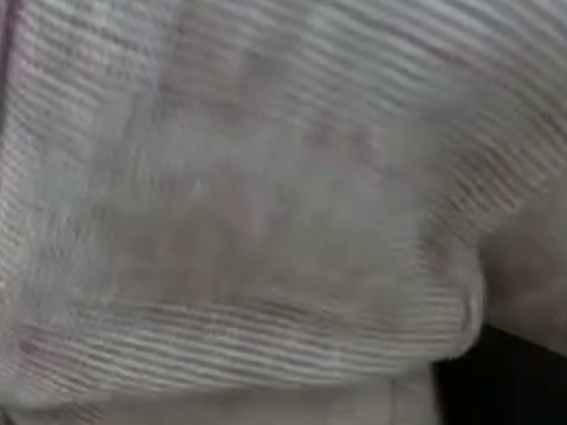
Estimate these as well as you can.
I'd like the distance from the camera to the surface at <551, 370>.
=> About 88 millimetres from the camera.
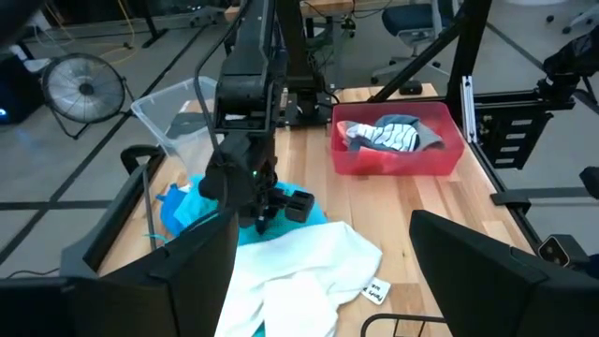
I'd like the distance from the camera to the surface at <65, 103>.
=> About 2466 millimetres from the camera.
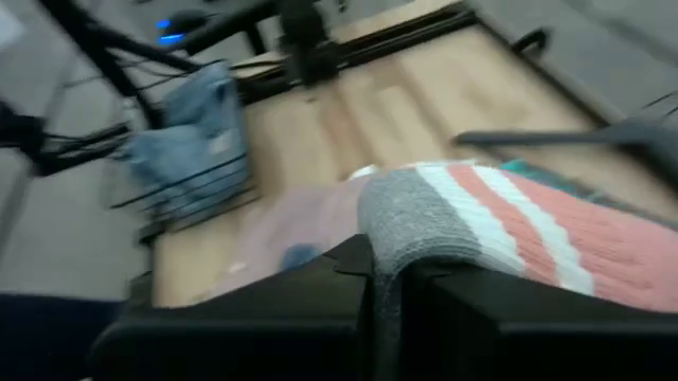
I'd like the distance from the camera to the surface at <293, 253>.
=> About 502 millimetres from the camera.
